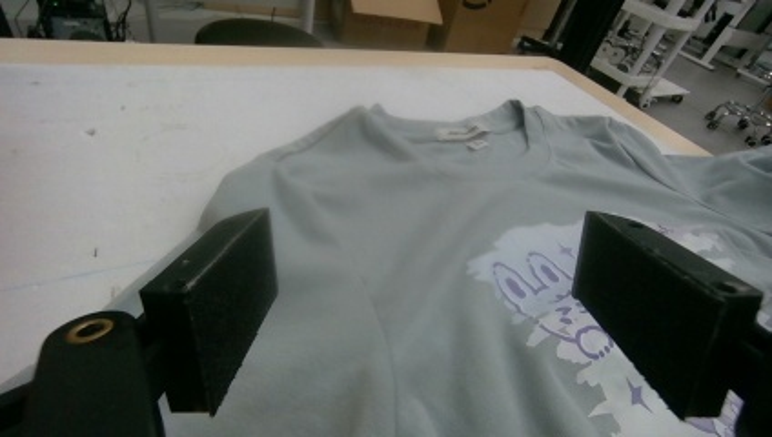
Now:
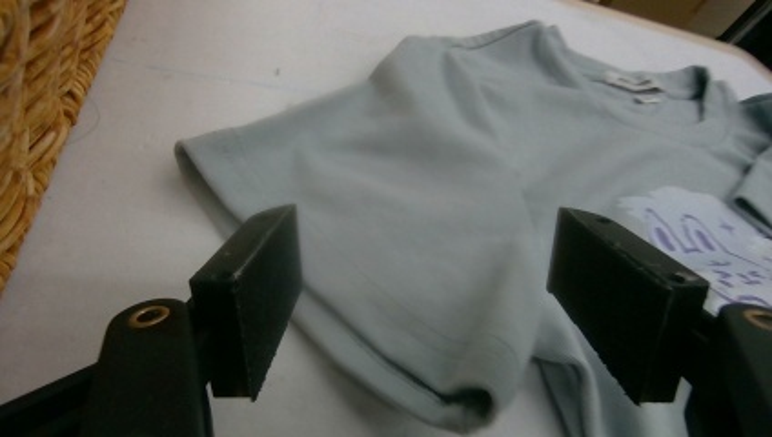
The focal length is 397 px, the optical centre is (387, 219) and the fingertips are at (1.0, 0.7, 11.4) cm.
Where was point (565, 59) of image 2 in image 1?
[394, 133]
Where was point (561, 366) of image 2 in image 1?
out of view
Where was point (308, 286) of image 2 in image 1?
out of view
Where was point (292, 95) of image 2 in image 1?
[116, 275]
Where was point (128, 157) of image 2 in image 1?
out of view
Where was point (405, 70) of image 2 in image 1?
[228, 213]
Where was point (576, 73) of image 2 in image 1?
[407, 144]
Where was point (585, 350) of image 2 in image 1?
out of view
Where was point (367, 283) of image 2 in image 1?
out of view
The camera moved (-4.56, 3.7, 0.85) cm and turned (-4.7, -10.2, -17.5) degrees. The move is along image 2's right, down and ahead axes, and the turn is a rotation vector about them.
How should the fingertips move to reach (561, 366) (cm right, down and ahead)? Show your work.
Same point in image 1: out of view, so can't triangulate
Estimated depth ≈ 12.8 cm
Right of the camera = (x - centre x) * depth / focal length = (561 - 387) * 12.8 / 397 = 5.6 cm
Down from the camera = (y - centre y) * depth / focal length = (366 - 219) * 12.8 / 397 = 4.7 cm
From the fingertips = (right, down, depth) - fingertips = (5.6, 4.7, 12.8) - (1.0, 0.7, 11.4) = (4.6, 4.0, 1.4) cm
Between the fingers? no
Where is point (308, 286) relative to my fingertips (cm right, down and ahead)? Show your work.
Same point in image 1: out of view, so can't triangulate
Estimated depth ≈ 12.8 cm
Right of the camera = (x - centre x) * depth / focal length = (308 - 387) * 12.8 / 397 = -2.5 cm
Down from the camera = (y - centre y) * depth / focal length = (286 - 219) * 12.8 / 397 = 2.2 cm
From the fingertips = (right, down, depth) - fingertips = (-2.5, 2.2, 12.8) - (1.0, 0.7, 11.4) = (-3.5, 1.5, 1.4) cm
Between the fingers? maybe
